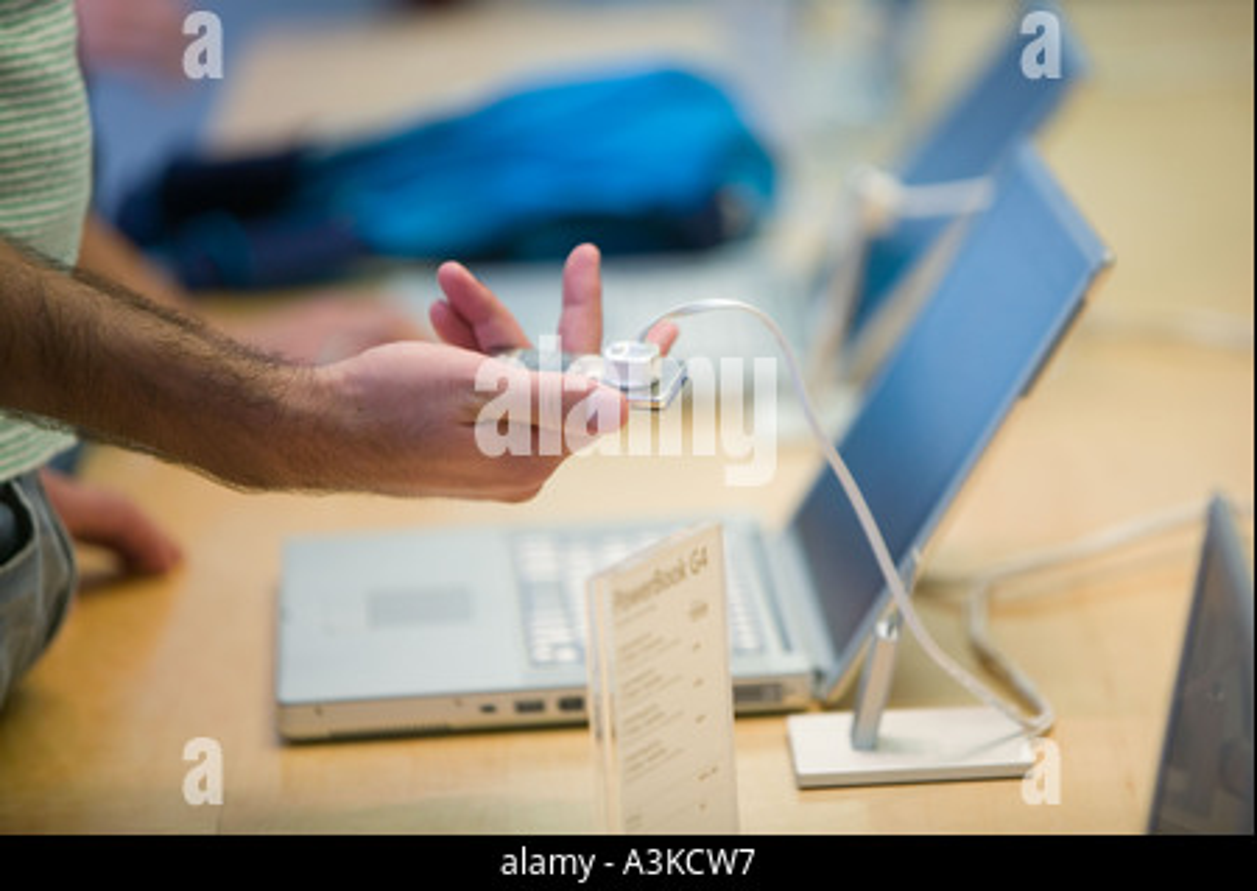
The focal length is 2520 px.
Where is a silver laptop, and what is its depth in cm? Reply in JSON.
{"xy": [780, 582], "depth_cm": 117.6}
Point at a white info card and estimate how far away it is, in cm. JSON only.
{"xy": [663, 691], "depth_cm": 93.3}
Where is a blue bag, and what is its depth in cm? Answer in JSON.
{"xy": [473, 185], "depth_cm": 161.4}
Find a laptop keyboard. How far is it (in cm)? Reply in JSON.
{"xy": [568, 590], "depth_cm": 117.2}
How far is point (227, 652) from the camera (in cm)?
118.7
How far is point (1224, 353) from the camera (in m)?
1.457
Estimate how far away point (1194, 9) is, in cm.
208.6
